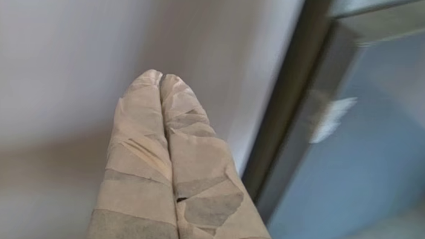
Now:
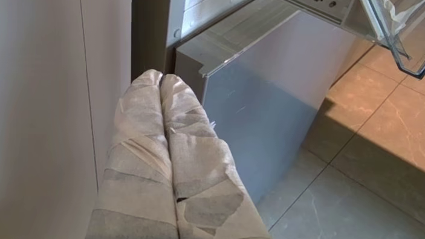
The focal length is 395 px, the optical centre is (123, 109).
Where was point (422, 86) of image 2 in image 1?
out of view
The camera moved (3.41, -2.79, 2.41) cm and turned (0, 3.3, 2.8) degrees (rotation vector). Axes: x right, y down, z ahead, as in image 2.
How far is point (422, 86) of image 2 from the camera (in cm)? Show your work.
In image 1: out of view, so can't triangulate
Depth by eye ≈ 152.0 cm
